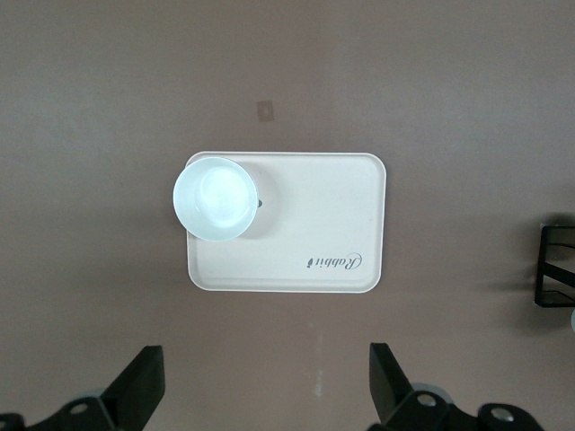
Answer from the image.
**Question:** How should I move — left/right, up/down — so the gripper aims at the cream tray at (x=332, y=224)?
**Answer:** 7.6 centimetres to the right / 2.0 centimetres up

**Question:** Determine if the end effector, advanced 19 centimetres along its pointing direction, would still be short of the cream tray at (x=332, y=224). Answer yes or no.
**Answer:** yes

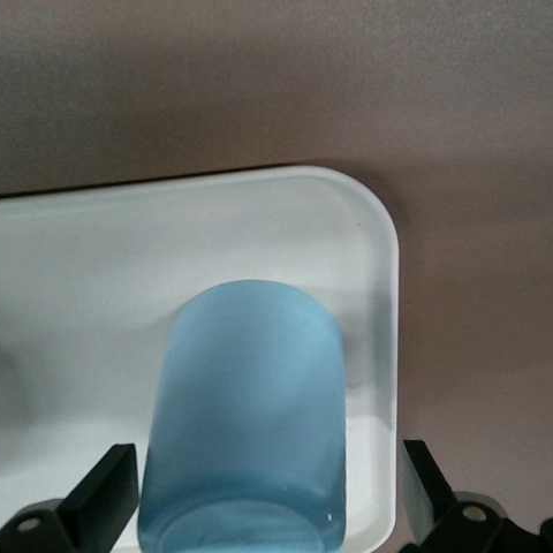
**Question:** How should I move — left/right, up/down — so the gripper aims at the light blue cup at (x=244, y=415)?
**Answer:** 0.5 centimetres to the left / 2.7 centimetres up

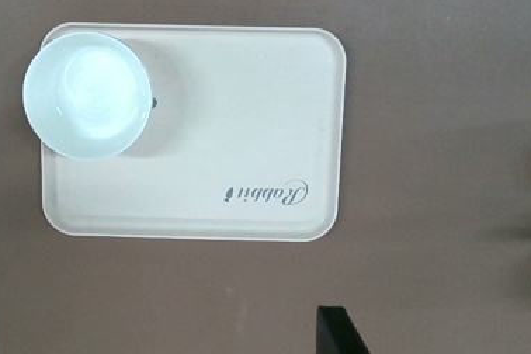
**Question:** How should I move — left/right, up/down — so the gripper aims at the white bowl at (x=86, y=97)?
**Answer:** 9.6 centimetres to the left / 4.4 centimetres up

